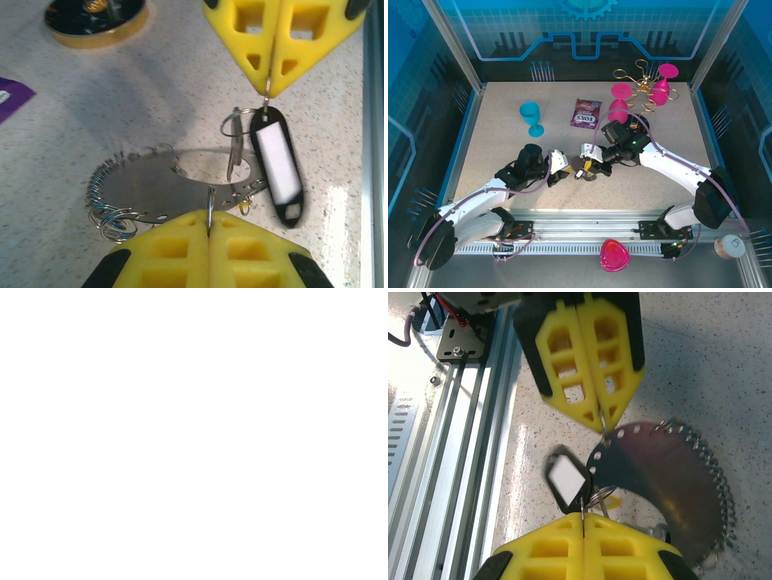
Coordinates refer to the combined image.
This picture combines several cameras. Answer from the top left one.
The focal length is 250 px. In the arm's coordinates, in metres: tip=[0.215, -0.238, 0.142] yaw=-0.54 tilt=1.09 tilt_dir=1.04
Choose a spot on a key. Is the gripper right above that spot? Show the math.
Key: at (279, 162)
Spot straight below the gripper: (214, 270)
Offset right in the picture ≈ 0.027 m
Offset up in the picture ≈ 0.020 m
Picture right, in the arm's axes = (cos(yaw), sin(yaw)) = (cos(-0.54), sin(-0.54)) = (0.858, -0.514)
Picture up, in the arm's axes = (-sin(yaw), cos(yaw)) = (0.514, 0.858)
Move = offset right · picture right + offset up · picture up = 0.027 · (0.858, -0.514) + 0.020 · (0.514, 0.858) = (0.033, 0.003) m
New position = tip + move = (0.215, -0.238) + (0.033, 0.003) = (0.248, -0.235) m
Distance to move = √(0.033² + 0.003²) = 0.033 m
Lined up (within 0.02 m)? 0.033 ≥ 0.02, so no
